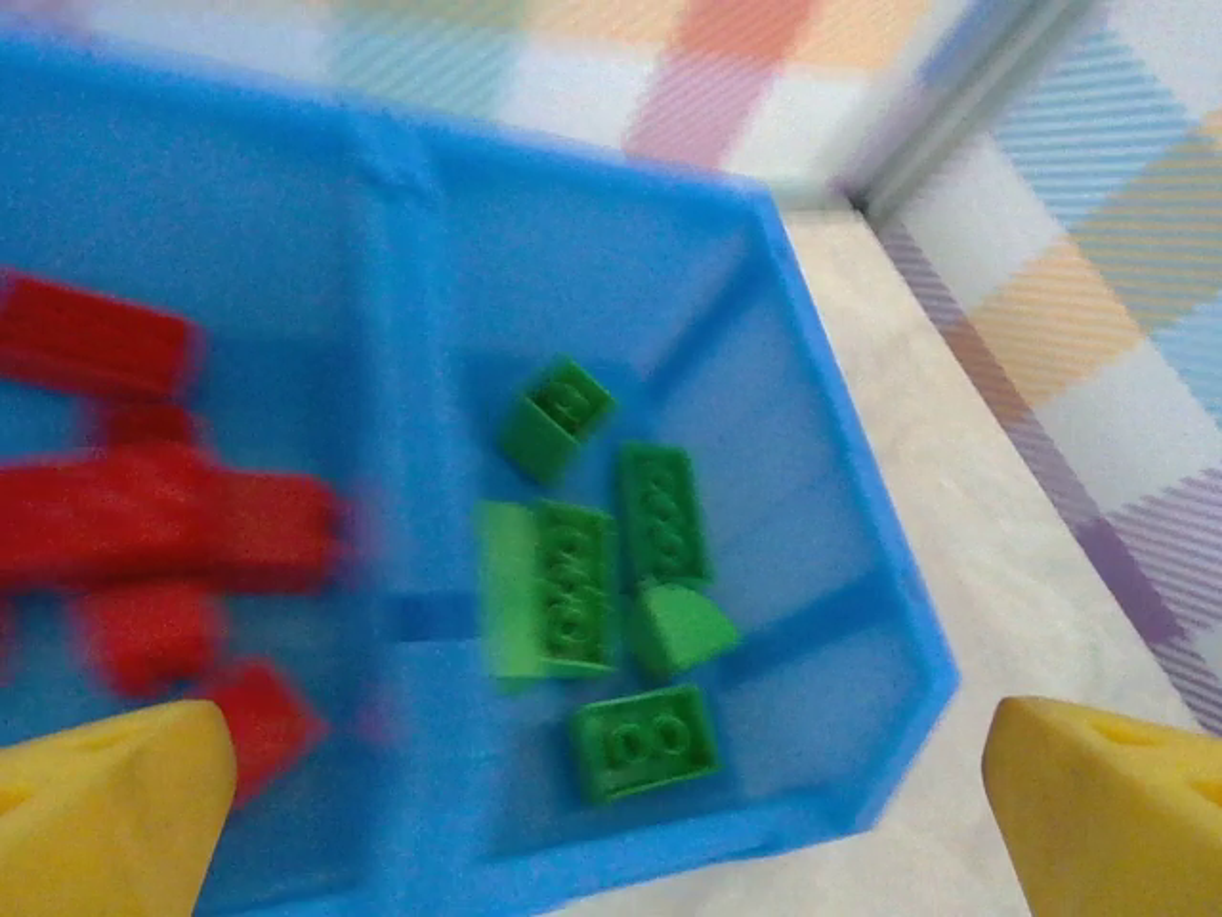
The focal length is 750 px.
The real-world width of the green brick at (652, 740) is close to 32mm.
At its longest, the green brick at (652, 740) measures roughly 49mm.
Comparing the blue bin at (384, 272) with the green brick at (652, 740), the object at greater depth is the green brick.
